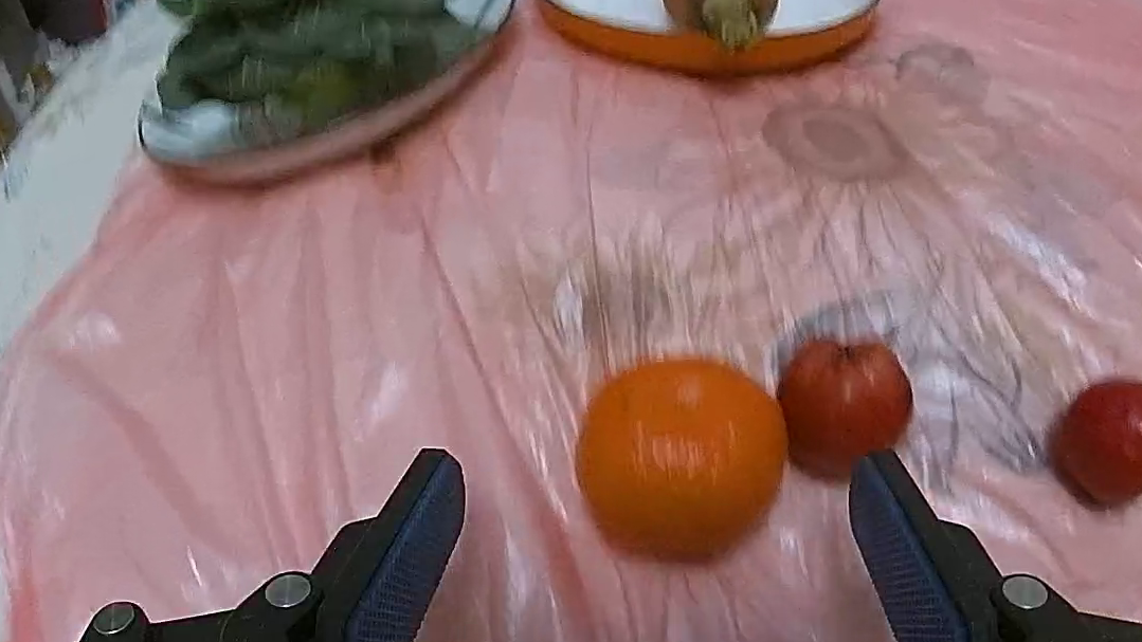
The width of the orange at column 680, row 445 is 42 millimetres.
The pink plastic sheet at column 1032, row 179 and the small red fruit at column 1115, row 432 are 113 millimetres apart.
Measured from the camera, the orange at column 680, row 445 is 121 millimetres away.
